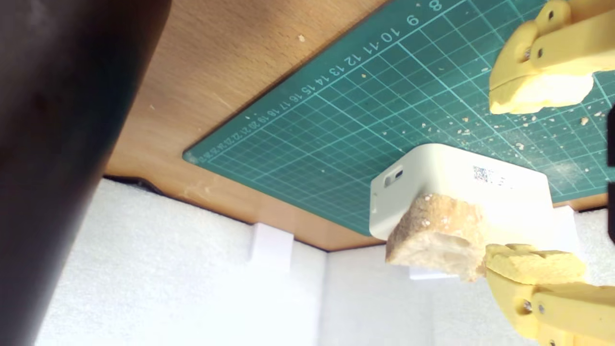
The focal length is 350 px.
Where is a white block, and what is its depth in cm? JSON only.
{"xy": [272, 240], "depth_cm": 59.4}
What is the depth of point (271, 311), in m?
0.569
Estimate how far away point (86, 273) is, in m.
0.422
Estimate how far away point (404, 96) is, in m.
0.269
